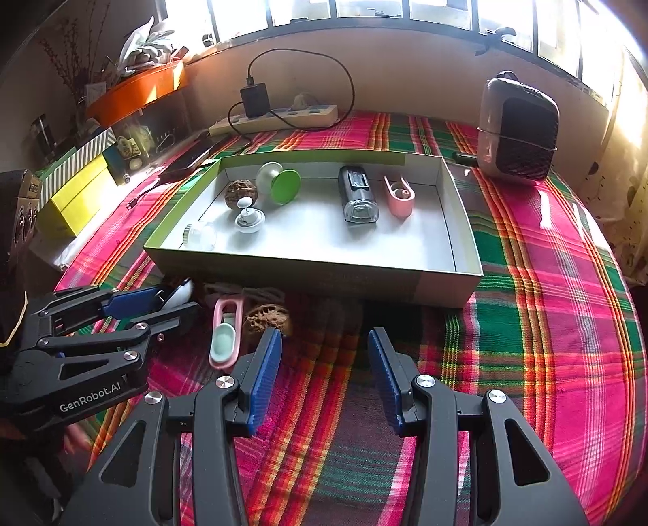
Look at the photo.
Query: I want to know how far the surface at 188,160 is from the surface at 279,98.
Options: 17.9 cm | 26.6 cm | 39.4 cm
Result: 26.6 cm
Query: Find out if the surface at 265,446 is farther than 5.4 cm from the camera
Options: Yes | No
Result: Yes
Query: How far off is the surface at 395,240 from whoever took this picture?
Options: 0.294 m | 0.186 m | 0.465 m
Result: 0.186 m
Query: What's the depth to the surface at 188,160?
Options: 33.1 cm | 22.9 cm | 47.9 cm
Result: 33.1 cm
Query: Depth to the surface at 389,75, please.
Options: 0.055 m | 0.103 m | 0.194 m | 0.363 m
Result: 0.363 m
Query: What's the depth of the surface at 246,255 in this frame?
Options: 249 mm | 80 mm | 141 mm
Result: 141 mm
